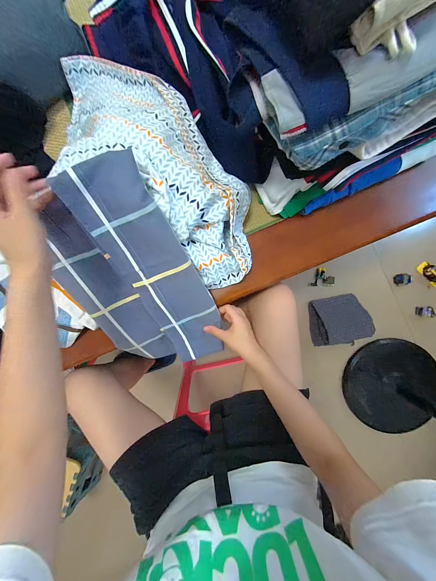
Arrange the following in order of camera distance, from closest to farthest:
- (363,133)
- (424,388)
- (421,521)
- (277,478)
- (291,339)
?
1. (421,521)
2. (363,133)
3. (277,478)
4. (291,339)
5. (424,388)

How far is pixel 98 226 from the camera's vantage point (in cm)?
31.4

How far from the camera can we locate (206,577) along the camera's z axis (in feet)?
0.666

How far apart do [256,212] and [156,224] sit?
249 mm

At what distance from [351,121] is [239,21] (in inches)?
7.52

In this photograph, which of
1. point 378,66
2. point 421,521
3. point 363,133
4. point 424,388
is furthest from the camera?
point 424,388

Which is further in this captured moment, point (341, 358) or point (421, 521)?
point (341, 358)

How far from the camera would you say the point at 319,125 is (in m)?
0.268

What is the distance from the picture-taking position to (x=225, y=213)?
0.398 m

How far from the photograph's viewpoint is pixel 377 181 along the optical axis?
410 millimetres

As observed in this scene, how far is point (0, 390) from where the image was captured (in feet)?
0.779

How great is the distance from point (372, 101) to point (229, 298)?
36.4cm

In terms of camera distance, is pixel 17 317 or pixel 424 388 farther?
pixel 424 388

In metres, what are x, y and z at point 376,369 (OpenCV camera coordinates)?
(0.660, 0.328, 0.882)

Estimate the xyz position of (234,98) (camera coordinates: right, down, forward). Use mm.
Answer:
(32, -376, 416)

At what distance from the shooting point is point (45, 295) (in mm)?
264

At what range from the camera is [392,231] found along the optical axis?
443 millimetres

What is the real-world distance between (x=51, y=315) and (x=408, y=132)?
54.9 centimetres

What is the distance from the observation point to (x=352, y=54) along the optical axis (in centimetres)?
22.5

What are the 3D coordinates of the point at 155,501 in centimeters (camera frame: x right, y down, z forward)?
(-11.7, 39.5, 39.7)

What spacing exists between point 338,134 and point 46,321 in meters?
0.439

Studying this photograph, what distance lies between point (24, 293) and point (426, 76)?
0.511 m
